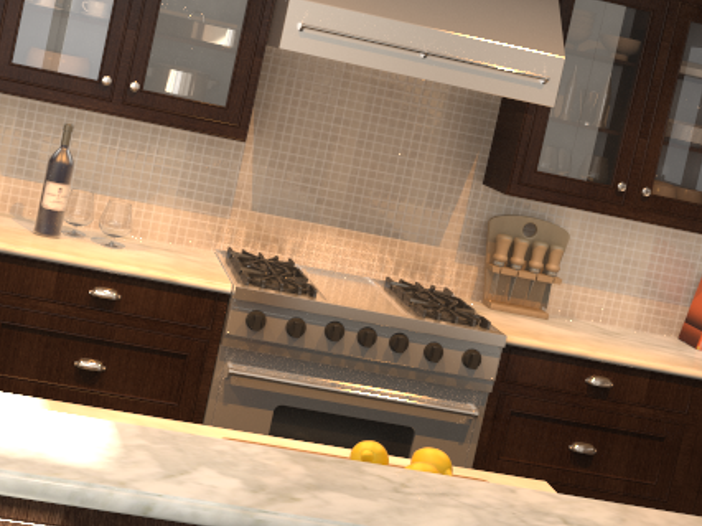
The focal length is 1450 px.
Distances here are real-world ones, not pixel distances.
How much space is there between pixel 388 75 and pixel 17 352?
65.2 inches

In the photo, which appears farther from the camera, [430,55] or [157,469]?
[430,55]

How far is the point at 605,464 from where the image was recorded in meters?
5.00

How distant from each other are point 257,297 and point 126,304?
0.42 meters

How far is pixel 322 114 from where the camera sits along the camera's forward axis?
5210 mm

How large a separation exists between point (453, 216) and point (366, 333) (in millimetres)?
872

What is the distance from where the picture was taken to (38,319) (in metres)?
4.55

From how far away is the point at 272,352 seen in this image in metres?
4.66

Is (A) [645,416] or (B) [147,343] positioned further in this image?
(A) [645,416]

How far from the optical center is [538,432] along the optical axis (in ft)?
16.2

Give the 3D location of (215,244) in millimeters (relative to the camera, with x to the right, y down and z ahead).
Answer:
(-488, -67, 5223)

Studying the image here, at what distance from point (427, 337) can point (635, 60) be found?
1259mm

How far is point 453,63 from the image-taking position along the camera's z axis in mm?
4655

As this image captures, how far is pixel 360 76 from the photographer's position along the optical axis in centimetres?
521

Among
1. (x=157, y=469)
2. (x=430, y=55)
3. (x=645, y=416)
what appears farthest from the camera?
(x=645, y=416)

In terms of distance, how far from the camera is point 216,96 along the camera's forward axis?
4.84 m

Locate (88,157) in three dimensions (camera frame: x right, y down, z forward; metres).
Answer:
(-0.92, -0.37, 5.08)

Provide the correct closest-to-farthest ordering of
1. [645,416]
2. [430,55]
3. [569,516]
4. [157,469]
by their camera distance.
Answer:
[157,469] → [569,516] → [430,55] → [645,416]

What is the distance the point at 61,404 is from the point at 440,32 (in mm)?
2199

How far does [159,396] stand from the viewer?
184 inches

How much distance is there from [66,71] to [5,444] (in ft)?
9.64

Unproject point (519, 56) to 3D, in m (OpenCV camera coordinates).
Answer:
(0.55, -0.67, 4.69)

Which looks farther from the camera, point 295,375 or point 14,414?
point 295,375
